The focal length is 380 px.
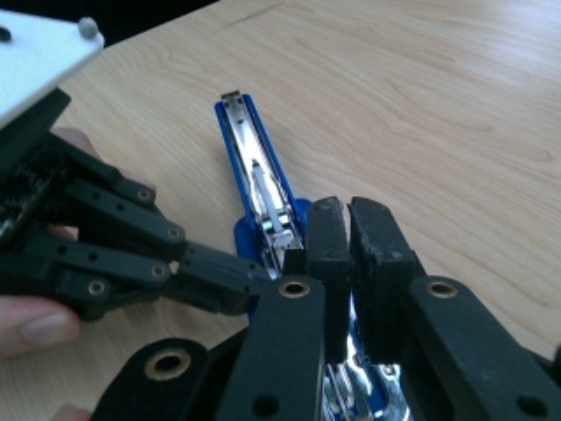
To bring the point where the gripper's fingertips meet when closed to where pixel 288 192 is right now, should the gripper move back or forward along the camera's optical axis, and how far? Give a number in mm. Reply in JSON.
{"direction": "forward", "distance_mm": 86}

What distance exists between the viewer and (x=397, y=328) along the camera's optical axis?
0.075 metres

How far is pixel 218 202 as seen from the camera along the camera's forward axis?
247 millimetres

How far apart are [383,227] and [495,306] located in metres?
0.120

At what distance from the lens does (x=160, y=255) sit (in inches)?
6.53

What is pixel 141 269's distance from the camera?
0.149 m

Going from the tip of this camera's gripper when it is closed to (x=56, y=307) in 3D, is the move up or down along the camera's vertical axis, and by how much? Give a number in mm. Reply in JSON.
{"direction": "down", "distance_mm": 25}

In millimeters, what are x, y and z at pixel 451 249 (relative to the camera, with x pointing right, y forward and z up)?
(90, 192, -21)

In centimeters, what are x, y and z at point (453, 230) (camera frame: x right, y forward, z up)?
(9.4, 19.9, -1.1)

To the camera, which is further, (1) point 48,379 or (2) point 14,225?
(1) point 48,379

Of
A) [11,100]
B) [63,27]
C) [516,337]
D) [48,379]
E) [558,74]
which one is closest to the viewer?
[11,100]

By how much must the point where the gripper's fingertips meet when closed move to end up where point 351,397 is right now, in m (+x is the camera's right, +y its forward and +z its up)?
(0.005, 0.015, -0.054)

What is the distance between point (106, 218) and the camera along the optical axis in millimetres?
159

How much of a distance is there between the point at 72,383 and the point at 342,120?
0.227 meters

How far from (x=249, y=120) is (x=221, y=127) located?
0.059 feet

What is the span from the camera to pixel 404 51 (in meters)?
0.328

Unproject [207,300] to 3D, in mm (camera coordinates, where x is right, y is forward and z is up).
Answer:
(-30, 160, -37)

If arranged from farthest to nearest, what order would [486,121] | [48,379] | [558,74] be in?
[558,74] > [486,121] > [48,379]

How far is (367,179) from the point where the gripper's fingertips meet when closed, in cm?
13.3

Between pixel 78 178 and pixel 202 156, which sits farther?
pixel 202 156

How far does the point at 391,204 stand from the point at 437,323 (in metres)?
0.167

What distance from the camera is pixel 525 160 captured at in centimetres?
22.2

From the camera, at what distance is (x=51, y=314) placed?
0.444 feet

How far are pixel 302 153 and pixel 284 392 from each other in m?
0.225

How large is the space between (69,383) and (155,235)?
90 millimetres

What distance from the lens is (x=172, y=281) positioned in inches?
6.15

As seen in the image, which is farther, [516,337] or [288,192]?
[288,192]
